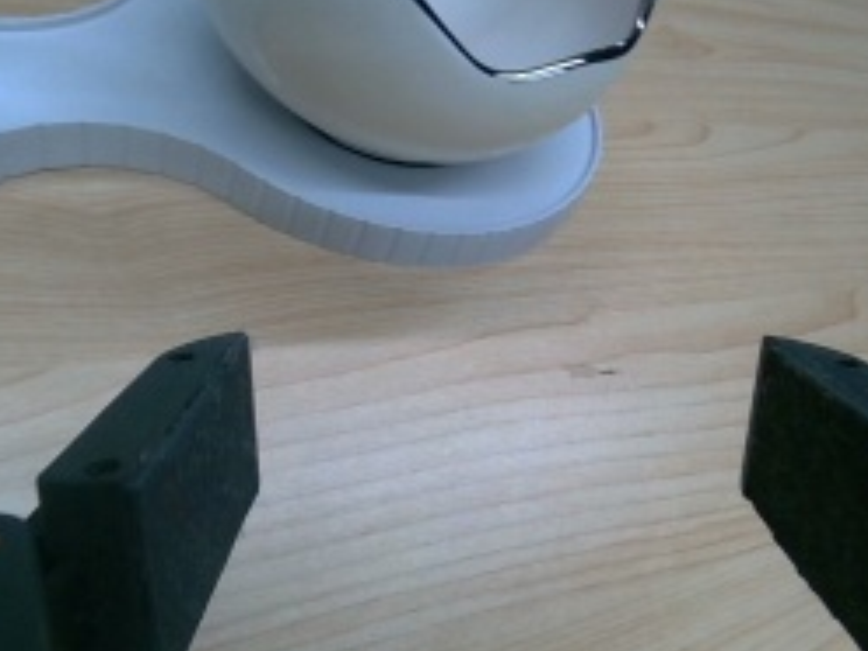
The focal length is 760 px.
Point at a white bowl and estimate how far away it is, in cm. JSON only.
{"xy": [439, 36], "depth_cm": 17.0}
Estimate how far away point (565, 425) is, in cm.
21.7
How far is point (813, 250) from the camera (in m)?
0.31
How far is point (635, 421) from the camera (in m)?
0.23
